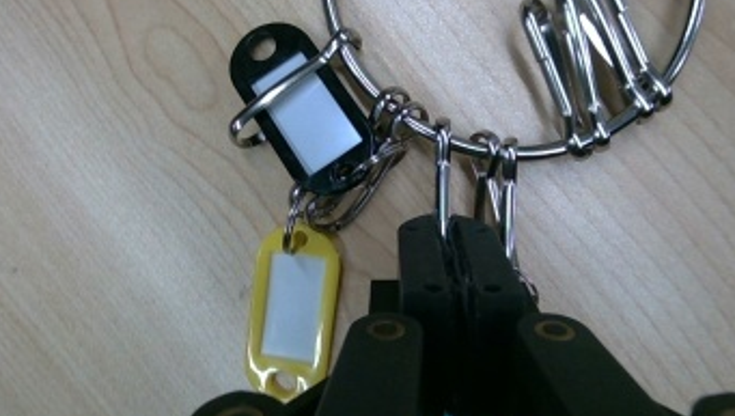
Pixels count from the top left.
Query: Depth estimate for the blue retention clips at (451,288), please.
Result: This photo doesn't show any blue retention clips.
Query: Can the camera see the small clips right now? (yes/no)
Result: yes
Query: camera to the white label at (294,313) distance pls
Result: 120 millimetres, roughly.
